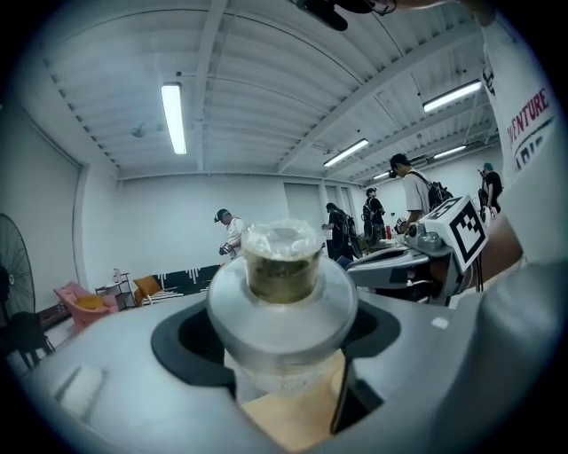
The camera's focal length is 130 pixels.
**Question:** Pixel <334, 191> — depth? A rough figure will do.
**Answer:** ~508cm

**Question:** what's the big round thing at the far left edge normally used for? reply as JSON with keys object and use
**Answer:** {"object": "fan", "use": "moving air to cool a room"}

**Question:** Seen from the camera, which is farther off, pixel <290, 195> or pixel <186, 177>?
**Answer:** Pixel <290, 195>

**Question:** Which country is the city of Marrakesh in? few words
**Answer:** Morocco, in North Africa

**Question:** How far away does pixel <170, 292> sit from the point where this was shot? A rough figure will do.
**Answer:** ~181cm

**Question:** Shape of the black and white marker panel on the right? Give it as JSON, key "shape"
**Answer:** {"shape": "square"}

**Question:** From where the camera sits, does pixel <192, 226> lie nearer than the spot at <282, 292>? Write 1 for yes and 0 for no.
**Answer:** 0

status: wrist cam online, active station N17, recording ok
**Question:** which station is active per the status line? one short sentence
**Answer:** The active station is N17.

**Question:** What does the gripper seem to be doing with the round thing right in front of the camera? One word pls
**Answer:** Grasping

